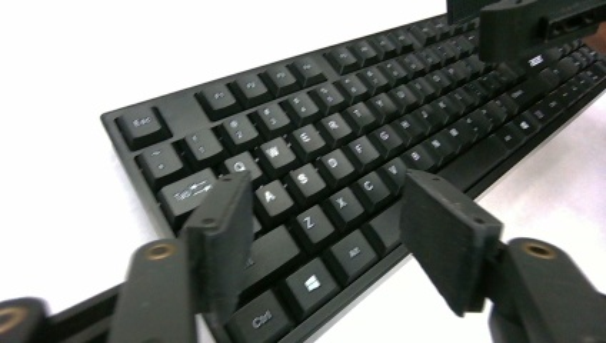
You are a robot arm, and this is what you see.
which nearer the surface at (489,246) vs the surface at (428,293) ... the surface at (489,246)
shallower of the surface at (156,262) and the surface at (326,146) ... the surface at (156,262)
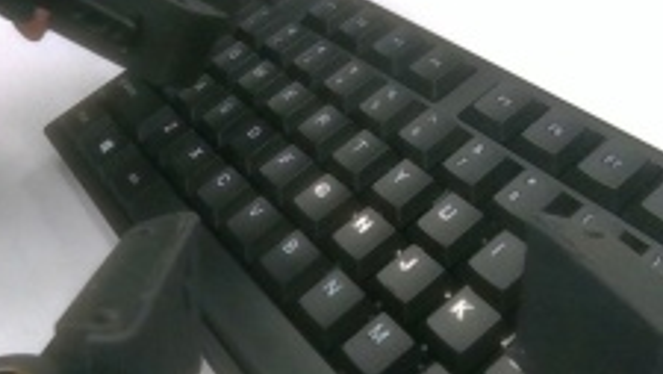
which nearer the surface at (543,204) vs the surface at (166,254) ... the surface at (166,254)
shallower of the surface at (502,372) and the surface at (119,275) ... the surface at (119,275)
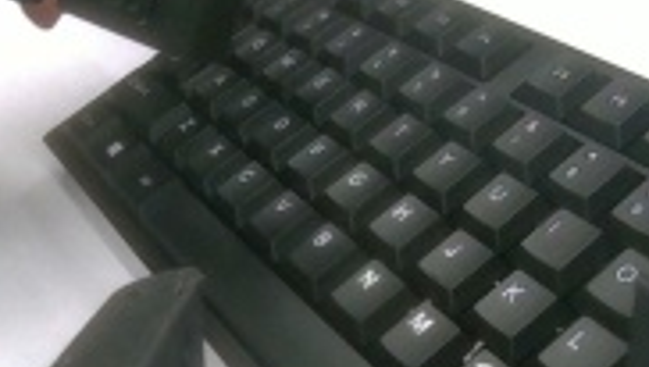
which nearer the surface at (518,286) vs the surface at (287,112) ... the surface at (518,286)
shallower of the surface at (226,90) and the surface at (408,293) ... the surface at (408,293)
